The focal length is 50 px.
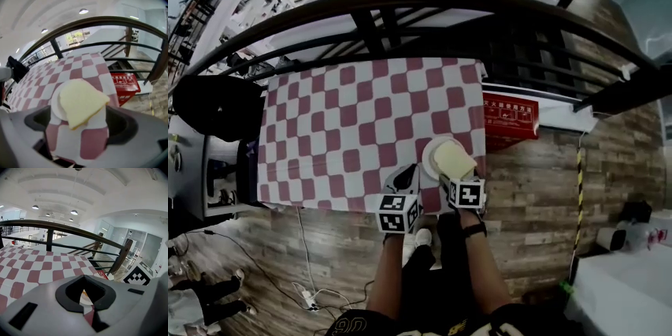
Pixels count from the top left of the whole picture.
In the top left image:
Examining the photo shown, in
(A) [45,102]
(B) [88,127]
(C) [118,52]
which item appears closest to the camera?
(B) [88,127]

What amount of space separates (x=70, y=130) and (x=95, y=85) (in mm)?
158

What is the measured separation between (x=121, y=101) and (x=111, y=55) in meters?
1.741

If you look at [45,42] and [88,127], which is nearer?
[88,127]

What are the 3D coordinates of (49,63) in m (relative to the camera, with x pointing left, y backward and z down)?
(0.354, -0.448, -0.215)

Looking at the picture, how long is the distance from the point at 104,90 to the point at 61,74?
23.2 centimetres

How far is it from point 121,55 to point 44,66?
2.266m

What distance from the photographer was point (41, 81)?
10.41 inches

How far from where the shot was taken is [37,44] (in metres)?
0.373

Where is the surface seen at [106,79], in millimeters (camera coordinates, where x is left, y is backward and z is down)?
(-84, -194, -15)

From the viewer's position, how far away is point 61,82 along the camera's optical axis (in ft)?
0.747

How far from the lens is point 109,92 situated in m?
0.159

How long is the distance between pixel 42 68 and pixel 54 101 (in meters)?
0.457

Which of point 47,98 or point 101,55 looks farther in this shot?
point 101,55

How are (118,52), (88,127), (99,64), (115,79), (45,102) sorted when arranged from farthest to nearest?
(118,52), (115,79), (99,64), (45,102), (88,127)

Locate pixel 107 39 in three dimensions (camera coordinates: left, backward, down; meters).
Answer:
(-0.800, -1.284, -1.363)

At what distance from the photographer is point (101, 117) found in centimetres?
11.9

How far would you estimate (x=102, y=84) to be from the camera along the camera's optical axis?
18.4cm

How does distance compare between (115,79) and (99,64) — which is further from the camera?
(115,79)

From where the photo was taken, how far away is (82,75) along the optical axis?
0.232 m

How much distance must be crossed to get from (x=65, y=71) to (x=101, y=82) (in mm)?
205

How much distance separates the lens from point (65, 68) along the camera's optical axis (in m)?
0.303

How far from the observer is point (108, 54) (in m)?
1.632
